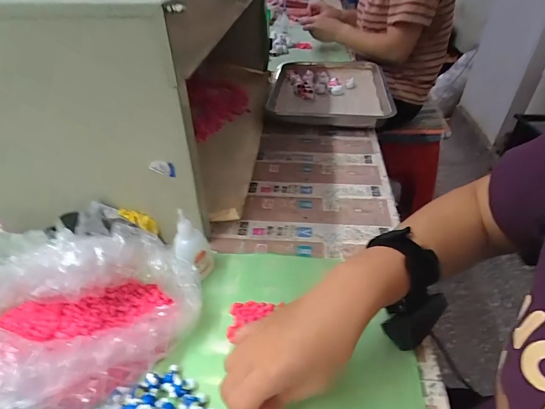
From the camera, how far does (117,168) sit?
1.494ft

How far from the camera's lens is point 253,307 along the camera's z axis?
0.381 metres

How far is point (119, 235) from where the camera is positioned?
14.32 inches

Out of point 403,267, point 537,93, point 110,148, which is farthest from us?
point 537,93

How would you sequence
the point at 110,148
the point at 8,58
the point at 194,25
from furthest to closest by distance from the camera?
the point at 194,25 > the point at 110,148 > the point at 8,58

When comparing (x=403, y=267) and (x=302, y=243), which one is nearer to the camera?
(x=403, y=267)

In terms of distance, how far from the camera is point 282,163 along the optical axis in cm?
58.9

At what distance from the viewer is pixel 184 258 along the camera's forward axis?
38.8cm

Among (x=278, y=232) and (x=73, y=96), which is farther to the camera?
(x=278, y=232)

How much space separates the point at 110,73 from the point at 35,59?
0.072 m

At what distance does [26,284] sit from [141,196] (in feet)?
0.557

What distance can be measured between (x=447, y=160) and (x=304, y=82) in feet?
3.690

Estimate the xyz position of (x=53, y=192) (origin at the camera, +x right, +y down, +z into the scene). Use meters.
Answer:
(-0.282, -0.016, 0.459)

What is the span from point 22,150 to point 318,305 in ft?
1.282

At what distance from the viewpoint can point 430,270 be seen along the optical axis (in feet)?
1.056

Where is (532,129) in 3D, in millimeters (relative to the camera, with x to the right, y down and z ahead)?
(829, -239, 1132)

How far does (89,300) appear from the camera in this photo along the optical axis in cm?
36.9

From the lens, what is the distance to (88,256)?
33.7 cm

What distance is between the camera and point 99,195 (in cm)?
47.7

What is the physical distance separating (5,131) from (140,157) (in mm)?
146

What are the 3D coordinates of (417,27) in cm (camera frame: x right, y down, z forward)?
(29.7, -36.4, 72.9)

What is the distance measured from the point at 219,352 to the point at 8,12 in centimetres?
36.8
